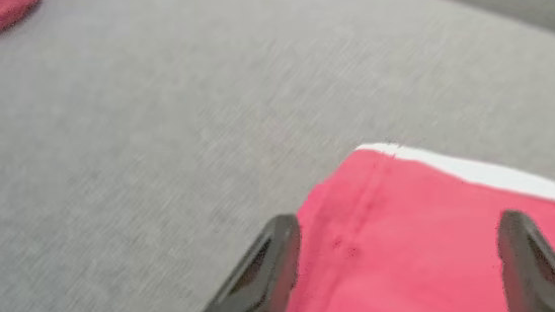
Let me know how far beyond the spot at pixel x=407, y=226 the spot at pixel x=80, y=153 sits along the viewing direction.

Roughly 9.2 centimetres.

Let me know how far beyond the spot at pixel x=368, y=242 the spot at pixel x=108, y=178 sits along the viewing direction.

Roughly 8.2 centimetres.

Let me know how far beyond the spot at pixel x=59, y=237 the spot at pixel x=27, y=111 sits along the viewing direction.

Roughly 5.3 centimetres.

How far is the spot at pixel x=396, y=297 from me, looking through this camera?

14.4 centimetres, roughly.

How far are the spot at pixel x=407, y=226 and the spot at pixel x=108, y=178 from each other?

14.1 centimetres or so.

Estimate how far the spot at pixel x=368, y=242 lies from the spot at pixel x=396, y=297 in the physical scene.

Around 2.4 centimetres, point to point.

